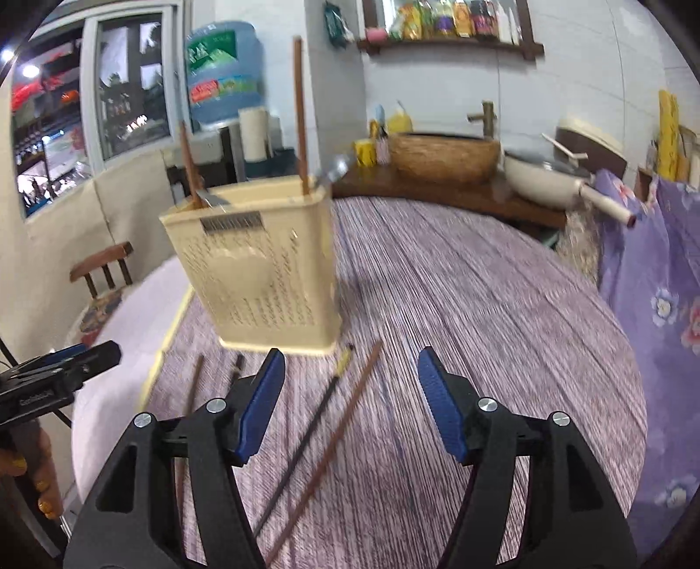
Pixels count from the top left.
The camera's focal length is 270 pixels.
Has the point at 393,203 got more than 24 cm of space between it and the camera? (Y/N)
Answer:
Y
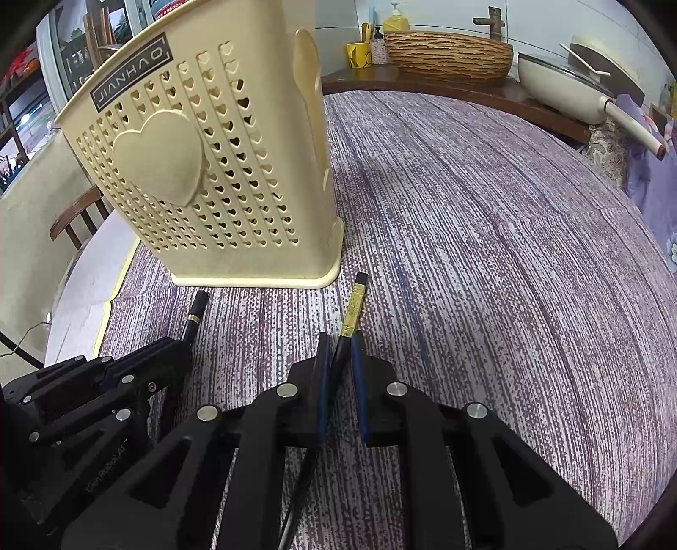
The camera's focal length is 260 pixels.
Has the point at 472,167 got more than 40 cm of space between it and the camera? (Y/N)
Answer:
N
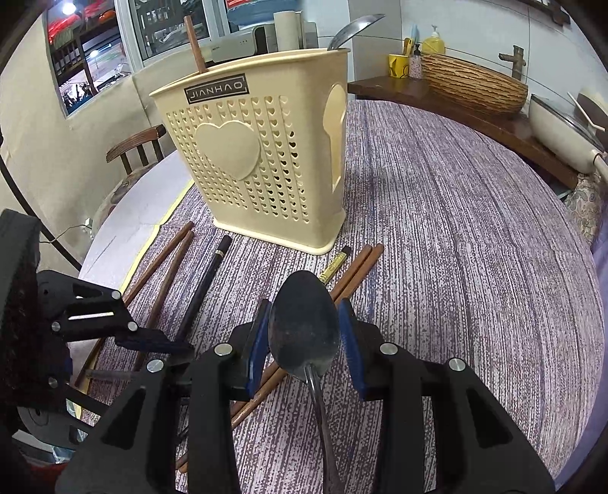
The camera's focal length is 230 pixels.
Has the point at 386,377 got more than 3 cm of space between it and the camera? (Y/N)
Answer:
Y
